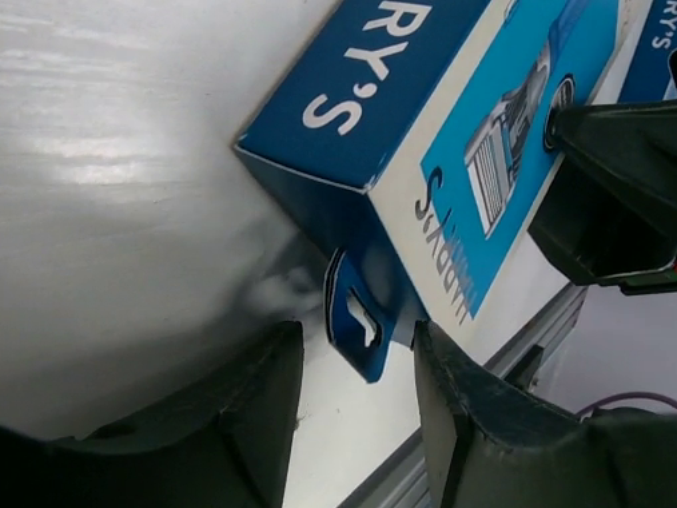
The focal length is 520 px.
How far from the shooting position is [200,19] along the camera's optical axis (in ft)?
0.32

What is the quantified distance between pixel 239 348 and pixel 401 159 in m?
0.07

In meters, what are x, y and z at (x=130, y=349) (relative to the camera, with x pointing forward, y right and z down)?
(0.108, -0.042, 0.019)

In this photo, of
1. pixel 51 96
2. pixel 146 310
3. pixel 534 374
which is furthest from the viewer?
pixel 534 374

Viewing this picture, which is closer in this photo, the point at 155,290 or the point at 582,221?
the point at 155,290

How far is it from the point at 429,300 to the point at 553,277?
37.7 centimetres

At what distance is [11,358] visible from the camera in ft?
0.29

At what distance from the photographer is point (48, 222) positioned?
0.09 meters

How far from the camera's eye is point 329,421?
0.19m

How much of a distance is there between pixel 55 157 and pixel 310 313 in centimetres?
8.8

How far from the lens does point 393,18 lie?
0.12 metres

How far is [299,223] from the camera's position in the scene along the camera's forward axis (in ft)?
0.45

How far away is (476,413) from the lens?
0.255ft

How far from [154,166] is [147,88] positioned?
0.54 inches

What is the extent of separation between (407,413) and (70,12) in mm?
230

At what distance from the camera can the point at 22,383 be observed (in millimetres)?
92

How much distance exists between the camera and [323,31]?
121mm

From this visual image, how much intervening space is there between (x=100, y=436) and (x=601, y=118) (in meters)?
0.18

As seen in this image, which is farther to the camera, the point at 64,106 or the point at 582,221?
the point at 582,221

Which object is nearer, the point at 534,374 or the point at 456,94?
the point at 456,94

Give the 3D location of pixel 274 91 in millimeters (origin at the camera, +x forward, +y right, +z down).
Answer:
(117, -14, -35)

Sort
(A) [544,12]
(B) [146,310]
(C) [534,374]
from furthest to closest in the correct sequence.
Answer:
(C) [534,374], (A) [544,12], (B) [146,310]

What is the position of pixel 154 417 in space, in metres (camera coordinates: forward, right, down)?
(0.081, -0.028, 0.025)
